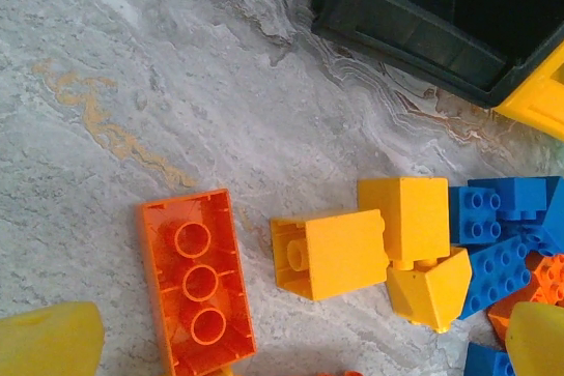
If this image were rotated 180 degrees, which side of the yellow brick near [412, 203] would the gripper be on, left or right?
right

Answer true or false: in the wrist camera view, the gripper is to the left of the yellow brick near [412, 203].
true

